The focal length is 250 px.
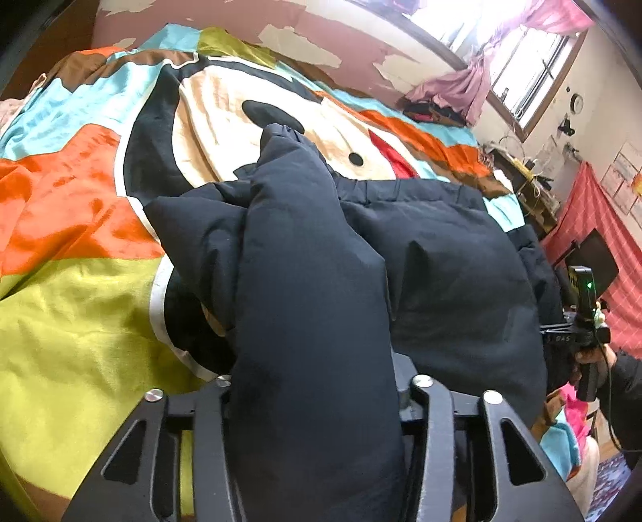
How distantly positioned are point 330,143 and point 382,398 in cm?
40.6

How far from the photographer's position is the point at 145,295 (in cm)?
15.4

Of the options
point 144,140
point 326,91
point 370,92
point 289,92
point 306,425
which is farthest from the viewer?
point 370,92

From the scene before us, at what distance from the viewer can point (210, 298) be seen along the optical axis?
0.105 metres

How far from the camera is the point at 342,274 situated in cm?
8.9

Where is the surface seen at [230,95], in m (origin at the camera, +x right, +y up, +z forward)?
(-0.145, 0.280, 0.303)

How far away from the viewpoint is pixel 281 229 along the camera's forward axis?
0.095 m

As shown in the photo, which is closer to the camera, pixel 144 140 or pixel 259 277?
pixel 259 277

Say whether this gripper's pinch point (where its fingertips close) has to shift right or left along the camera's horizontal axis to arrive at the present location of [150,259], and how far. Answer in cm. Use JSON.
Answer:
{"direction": "left", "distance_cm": 15.1}

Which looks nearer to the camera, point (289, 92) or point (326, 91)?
point (289, 92)

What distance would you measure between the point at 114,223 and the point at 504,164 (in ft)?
5.566

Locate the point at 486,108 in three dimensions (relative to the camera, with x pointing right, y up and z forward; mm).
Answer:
(1000, 976, 993)

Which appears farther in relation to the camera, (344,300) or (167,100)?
(167,100)

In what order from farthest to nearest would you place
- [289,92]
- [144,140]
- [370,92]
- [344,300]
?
[370,92], [289,92], [144,140], [344,300]

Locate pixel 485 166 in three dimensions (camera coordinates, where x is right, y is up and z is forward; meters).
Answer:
(0.818, 0.516, 0.948)

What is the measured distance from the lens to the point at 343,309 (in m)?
0.081

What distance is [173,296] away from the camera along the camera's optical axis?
6.05 inches

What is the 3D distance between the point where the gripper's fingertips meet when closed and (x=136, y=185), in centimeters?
25.0

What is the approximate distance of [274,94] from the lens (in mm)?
351

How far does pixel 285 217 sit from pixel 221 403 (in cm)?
7.4

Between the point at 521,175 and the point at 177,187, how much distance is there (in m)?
1.604

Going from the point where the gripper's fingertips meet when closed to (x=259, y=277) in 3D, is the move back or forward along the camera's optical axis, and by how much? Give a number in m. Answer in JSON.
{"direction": "back", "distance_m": 0.044}

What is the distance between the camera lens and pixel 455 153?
0.863 m

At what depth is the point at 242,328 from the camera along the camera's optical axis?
8.1 cm

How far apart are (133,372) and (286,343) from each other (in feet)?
0.427

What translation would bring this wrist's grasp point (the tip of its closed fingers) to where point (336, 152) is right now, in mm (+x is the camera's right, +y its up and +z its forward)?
(25, 233, 253)

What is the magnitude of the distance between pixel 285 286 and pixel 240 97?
383 mm
